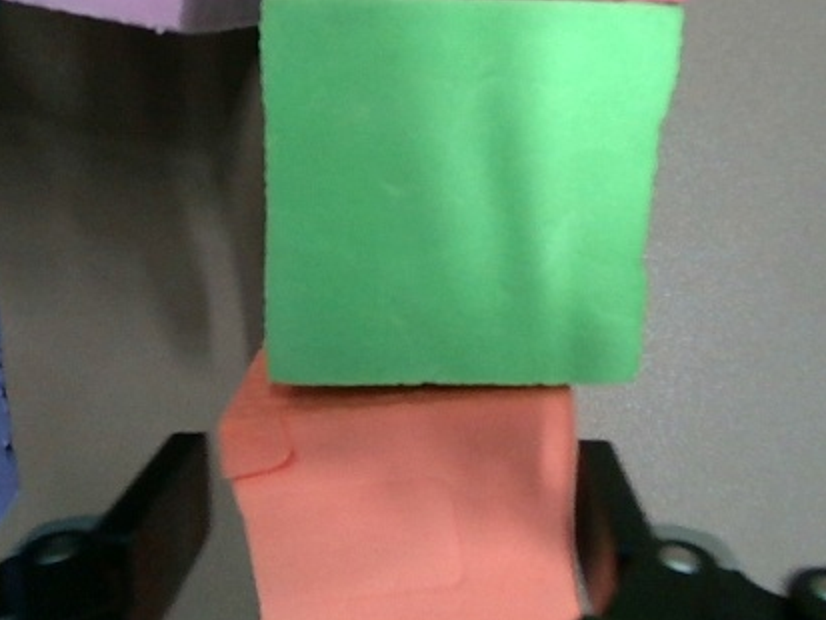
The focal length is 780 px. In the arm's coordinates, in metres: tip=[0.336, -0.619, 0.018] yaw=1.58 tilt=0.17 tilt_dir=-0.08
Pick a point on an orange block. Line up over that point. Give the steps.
Orange block: at (395, 531)
Spot straight below the gripper: (391, 491)
Gap right in the image ≈ 0.003 m
Gap up in the image ≈ 0.014 m, ignoring height (the point only appears below the landing spot because of the viewpoint)
Image right, in the arm's axes = (cos(yaw), sin(yaw)) = (cos(1.58), sin(1.58)) = (-0.009, 1.000)
Image up, in the arm's axes = (-sin(yaw), cos(yaw)) = (-1.000, -0.009)
Move = gap right × image right + gap up × image up = 0.003 × (-0.009, 1.000) + 0.014 × (-1.000, -0.009) = (-0.014, 0.003) m
Goal = tip + move = (0.336, -0.619) + (-0.014, 0.003) = (0.322, -0.616) m
Distance to move = √((-0.014)² + 0.003²) = 0.014 m
Lined up to begin with (within 0.02 m)? 0.014 < 0.02, so yes
